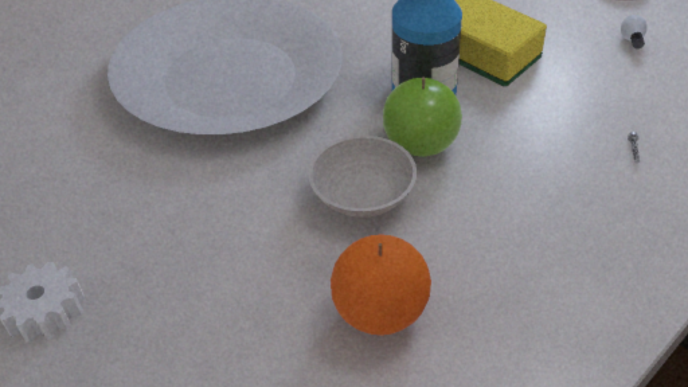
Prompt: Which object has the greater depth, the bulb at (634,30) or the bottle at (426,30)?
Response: The bulb.

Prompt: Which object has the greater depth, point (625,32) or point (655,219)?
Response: Point (625,32).

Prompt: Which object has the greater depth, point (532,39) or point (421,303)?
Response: Point (532,39).

